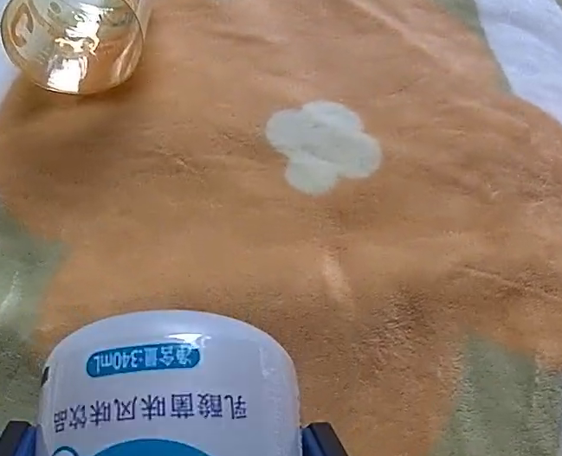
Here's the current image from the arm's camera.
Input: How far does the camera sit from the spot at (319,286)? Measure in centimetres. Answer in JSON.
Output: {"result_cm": 15.3}
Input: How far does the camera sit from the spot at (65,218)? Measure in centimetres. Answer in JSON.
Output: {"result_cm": 16.0}
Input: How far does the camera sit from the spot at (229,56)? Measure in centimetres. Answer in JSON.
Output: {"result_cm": 21.0}
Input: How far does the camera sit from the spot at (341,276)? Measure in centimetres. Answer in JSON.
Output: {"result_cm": 15.5}
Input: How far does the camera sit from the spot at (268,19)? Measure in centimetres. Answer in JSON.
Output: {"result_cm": 22.8}
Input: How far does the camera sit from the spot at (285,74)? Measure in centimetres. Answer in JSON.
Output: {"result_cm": 20.5}
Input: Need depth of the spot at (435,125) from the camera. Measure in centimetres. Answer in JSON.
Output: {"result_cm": 19.5}
